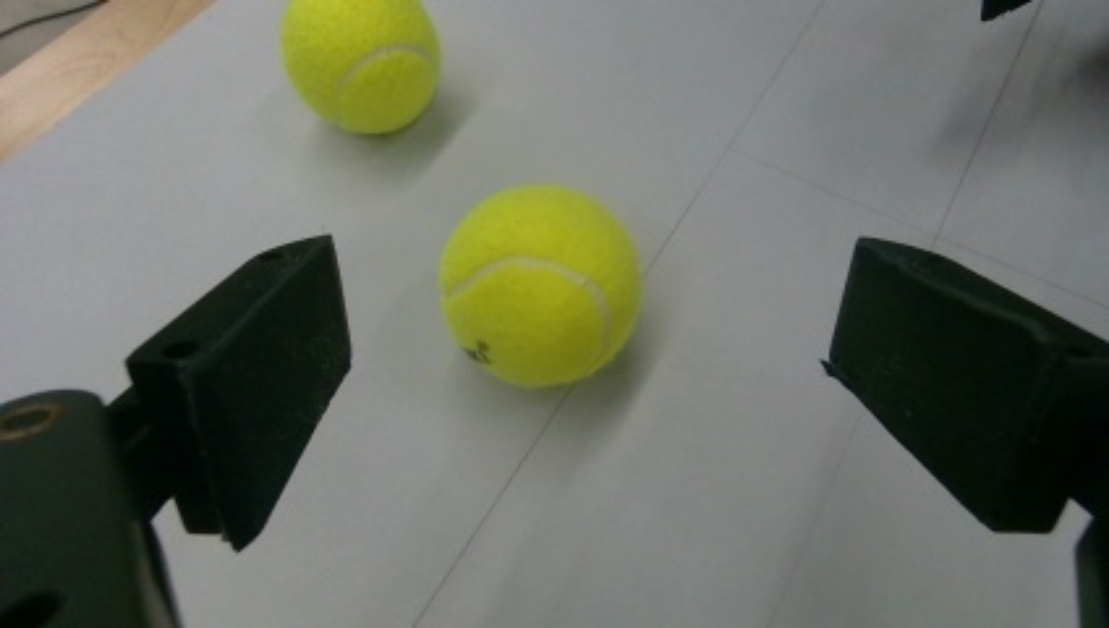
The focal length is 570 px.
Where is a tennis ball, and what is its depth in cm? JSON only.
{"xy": [540, 260], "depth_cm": 16.1}
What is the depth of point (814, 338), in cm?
21.3
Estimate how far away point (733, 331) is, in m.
0.22
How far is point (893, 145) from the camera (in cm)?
25.3
